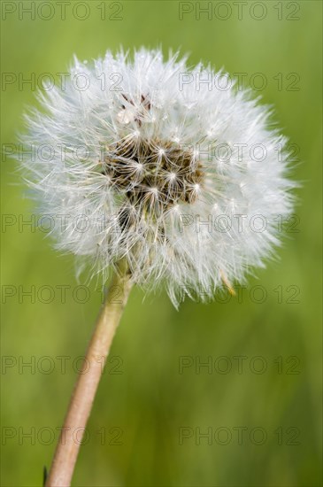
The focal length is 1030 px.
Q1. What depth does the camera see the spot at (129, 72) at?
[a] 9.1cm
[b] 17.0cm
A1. b

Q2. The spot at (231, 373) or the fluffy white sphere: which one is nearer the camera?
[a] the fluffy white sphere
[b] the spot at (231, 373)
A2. a

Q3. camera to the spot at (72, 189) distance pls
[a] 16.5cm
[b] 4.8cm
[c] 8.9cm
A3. a

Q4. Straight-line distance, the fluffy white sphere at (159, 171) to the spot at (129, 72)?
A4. 1.9cm

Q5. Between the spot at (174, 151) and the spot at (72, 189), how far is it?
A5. 1.8cm

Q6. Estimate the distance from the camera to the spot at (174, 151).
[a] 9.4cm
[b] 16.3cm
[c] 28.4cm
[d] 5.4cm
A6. b

